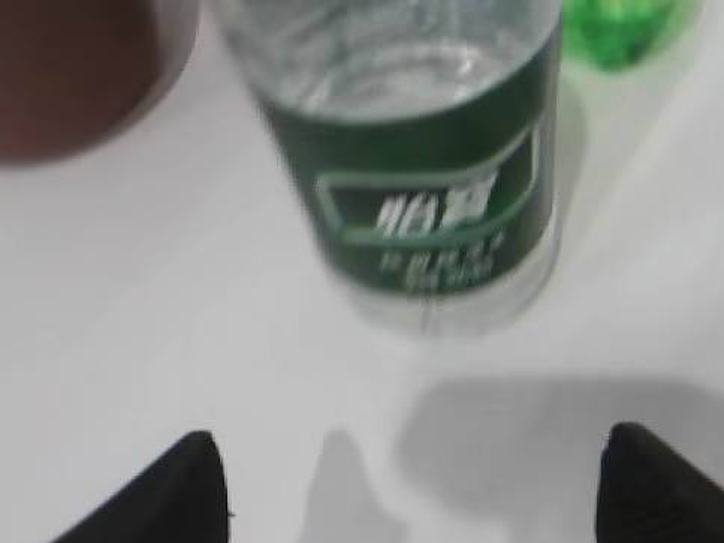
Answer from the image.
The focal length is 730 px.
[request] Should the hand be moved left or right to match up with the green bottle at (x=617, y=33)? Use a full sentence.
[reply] The lateral correction needed for the green bottle at (x=617, y=33) is to the right.
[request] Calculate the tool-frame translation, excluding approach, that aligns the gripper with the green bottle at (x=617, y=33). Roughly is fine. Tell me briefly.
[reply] Move 0.05 m right and 0.06 m up.
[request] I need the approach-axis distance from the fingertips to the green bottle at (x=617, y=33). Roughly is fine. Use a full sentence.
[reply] Along the gripper's pointing direction, the green bottle at (x=617, y=33) lies ahead of the fingertips by 0.09 m.
